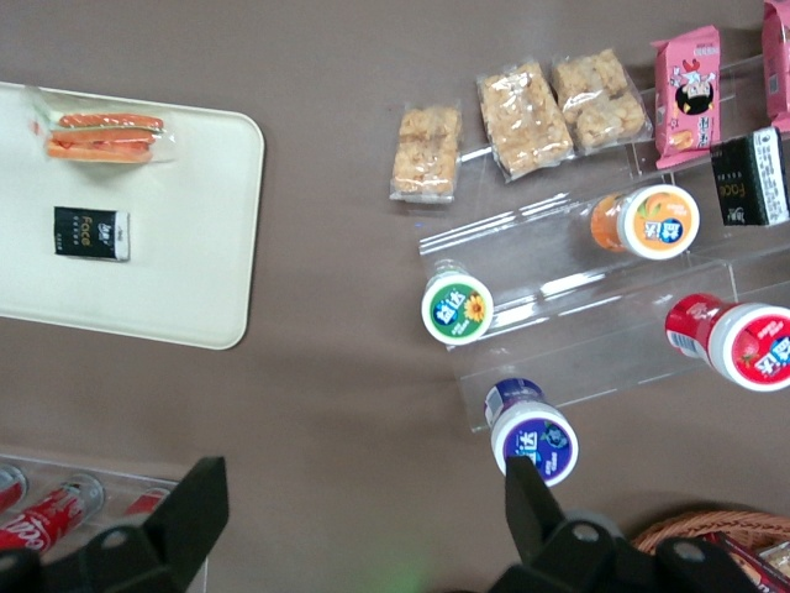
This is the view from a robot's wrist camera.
[request] What's the planar correction from the current tool axis to the green gum (m)? A rough figure will do.
[reply] right by 0.05, up by 0.02
[request] Is the green gum beyond where the jaws end up after a 0.28 meters advance along their pointing direction? Write 1 for yes and 0 for no.
[reply] 0
